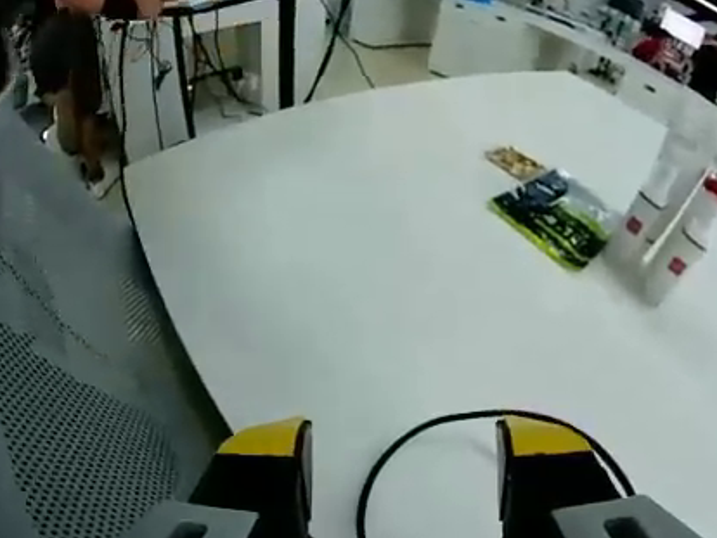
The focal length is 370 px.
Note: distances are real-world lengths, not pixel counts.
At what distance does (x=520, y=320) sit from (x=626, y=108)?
0.994m

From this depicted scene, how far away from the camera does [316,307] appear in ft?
0.868

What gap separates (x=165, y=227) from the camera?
1.012ft

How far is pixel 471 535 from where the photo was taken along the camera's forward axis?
0.158 m

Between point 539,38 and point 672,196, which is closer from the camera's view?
point 672,196

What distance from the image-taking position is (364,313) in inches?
10.35

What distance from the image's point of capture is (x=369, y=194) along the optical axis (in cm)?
35.9

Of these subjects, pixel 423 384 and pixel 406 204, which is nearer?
pixel 423 384

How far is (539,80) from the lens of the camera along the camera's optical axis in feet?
2.489

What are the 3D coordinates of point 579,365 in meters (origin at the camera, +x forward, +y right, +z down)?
(0.235, 0.165, 0.075)

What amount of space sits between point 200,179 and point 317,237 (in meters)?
0.162

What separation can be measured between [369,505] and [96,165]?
6.392 ft

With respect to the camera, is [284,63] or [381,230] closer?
[381,230]

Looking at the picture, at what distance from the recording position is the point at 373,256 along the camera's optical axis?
30.2 centimetres

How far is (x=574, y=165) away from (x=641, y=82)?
195.4cm

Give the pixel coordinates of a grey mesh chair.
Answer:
(2,374)

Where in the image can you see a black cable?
(426, 426)

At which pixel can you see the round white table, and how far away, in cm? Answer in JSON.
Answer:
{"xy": [366, 270], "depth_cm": 29.1}

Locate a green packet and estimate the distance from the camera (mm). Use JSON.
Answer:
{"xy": [551, 220], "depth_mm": 346}

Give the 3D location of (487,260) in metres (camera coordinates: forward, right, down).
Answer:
(0.308, 0.113, -0.008)

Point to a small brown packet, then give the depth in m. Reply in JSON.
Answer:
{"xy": [513, 163], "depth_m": 0.425}

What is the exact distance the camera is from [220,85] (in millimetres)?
2073
